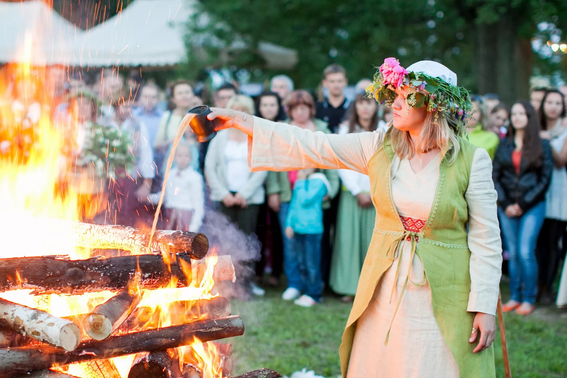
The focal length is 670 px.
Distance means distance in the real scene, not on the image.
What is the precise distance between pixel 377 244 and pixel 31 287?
1.71m

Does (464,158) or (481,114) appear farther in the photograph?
(481,114)

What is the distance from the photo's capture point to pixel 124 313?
123 inches

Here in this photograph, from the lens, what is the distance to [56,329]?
9.38 feet

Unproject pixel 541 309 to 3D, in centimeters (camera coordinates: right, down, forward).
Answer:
(302, 141, 799)

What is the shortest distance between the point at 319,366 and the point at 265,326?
1229mm

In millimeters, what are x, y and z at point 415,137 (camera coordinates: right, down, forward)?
(654, -253, 3394)

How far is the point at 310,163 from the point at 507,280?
699cm

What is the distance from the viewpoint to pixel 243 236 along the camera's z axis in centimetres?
808

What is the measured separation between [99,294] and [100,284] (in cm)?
23

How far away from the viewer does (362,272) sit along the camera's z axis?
3513 millimetres

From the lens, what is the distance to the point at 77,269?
313 cm

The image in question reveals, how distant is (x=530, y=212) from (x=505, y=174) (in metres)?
0.51

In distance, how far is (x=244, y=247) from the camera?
822cm

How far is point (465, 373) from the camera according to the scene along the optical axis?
3.22 meters

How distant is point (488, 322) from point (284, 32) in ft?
48.7

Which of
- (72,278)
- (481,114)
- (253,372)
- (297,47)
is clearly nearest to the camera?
(72,278)

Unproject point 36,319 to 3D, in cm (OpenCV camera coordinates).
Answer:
(-111, 58, 294)

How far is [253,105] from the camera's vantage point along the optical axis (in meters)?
8.14

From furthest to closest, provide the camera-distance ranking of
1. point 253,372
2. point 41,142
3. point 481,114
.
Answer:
point 481,114, point 41,142, point 253,372

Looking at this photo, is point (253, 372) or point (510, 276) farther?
point (510, 276)

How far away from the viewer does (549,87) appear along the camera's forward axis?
8.51 m

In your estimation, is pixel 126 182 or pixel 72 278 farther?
pixel 126 182
